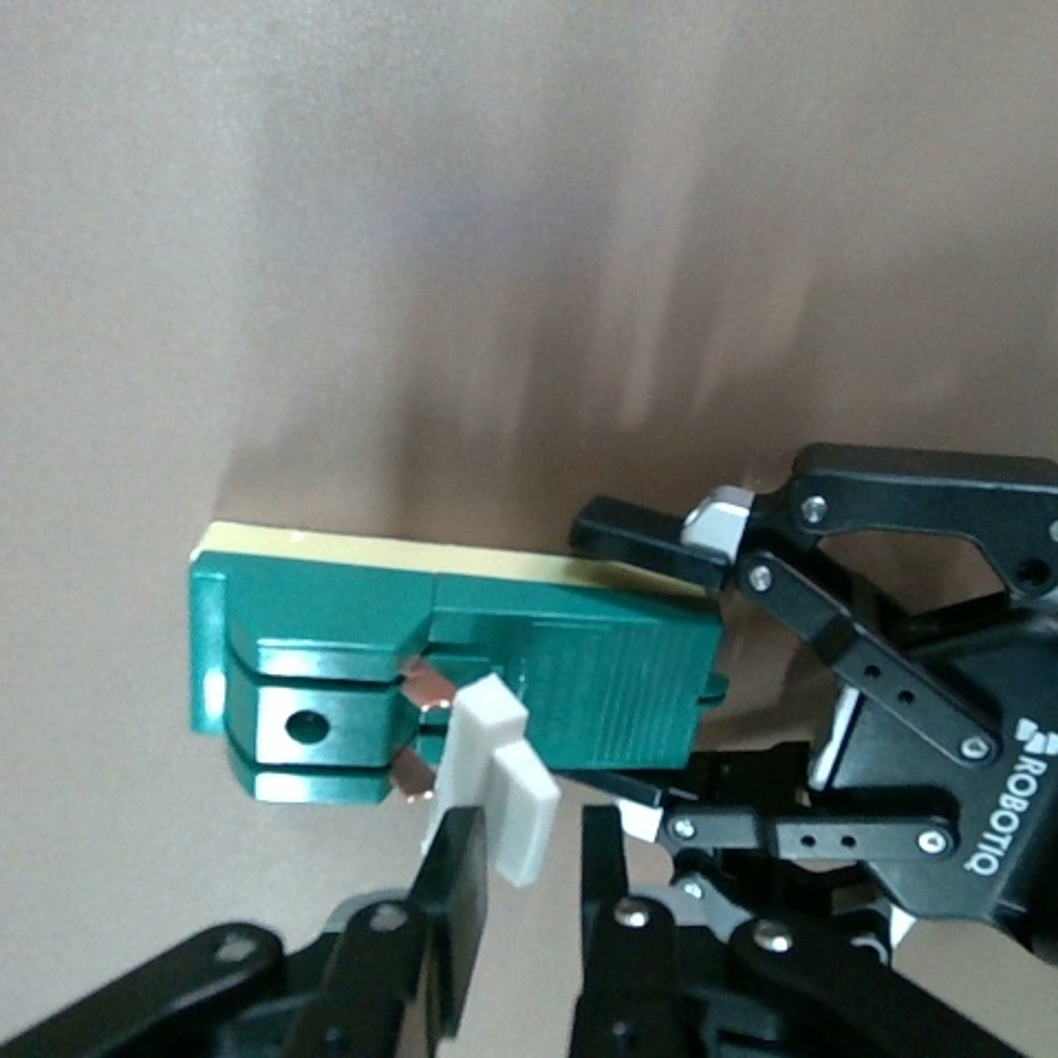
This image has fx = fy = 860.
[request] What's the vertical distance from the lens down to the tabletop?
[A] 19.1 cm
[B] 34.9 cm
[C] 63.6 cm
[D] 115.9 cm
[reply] [A]
